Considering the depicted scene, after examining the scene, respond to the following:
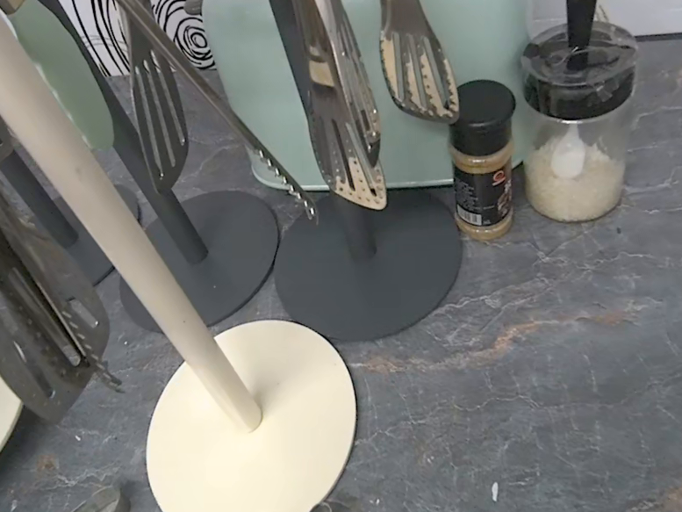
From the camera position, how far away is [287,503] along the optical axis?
343mm

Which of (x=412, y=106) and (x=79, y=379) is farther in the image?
(x=412, y=106)

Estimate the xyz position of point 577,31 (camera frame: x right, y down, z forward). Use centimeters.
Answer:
(13.4, -12.2, 34.4)

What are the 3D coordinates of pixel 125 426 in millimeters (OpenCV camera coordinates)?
(-150, 108, 403)

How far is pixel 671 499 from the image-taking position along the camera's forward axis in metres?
0.31

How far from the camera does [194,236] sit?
461mm

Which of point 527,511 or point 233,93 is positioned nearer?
point 527,511

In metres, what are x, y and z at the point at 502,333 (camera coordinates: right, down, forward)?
(0.099, 0.044, 0.382)

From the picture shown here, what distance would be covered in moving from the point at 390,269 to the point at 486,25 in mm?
165

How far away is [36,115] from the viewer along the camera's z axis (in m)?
0.20

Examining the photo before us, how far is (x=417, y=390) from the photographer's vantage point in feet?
1.22

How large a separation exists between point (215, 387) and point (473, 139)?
20.5 centimetres

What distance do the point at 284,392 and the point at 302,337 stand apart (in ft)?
0.13

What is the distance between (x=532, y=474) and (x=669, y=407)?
0.266 ft

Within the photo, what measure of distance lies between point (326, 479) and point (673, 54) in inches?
16.69

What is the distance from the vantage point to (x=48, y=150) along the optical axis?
8.20 inches

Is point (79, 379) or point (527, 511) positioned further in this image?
point (527, 511)

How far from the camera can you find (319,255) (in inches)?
17.78

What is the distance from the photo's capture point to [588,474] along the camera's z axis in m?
0.32

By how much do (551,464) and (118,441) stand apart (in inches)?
10.70

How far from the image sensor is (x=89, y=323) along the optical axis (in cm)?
20.5

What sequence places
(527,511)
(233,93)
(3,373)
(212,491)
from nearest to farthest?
1. (3,373)
2. (527,511)
3. (212,491)
4. (233,93)

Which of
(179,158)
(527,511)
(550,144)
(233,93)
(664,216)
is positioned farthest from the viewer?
(233,93)
